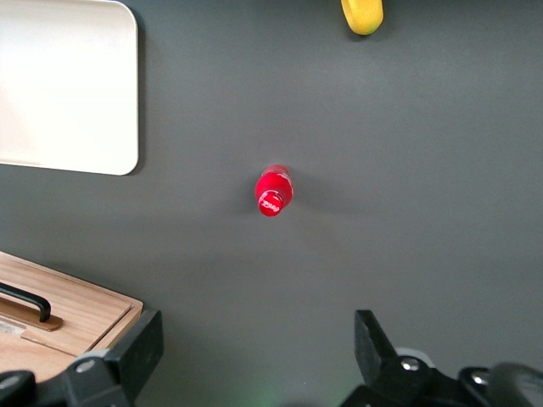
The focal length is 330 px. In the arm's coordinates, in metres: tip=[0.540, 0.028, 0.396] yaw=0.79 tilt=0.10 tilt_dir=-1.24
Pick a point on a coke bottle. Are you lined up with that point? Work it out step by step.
Coke bottle: at (273, 192)
Spot straight below the gripper: (275, 208)
Error right in the picture ≈ -0.003 m
Error up in the picture ≈ 0.017 m
Picture right, in the arm's axes = (cos(yaw), sin(yaw)) = (cos(0.79), sin(0.79)) = (0.704, 0.710)
Picture up, in the arm's axes = (-sin(yaw), cos(yaw)) = (-0.710, 0.704)
Move = error right × picture right + error up × picture up = -0.003 × (0.704, 0.710) + 0.017 × (-0.710, 0.704) = (-0.014, 0.010) m
New position = tip + move = (0.540, 0.028) + (-0.014, 0.010) = (0.526, 0.038) m
Length of the move = √((-0.014)² + 0.010²) = 0.017 m
Lined up (within 0.02 m)? 0.017 < 0.02, so yes
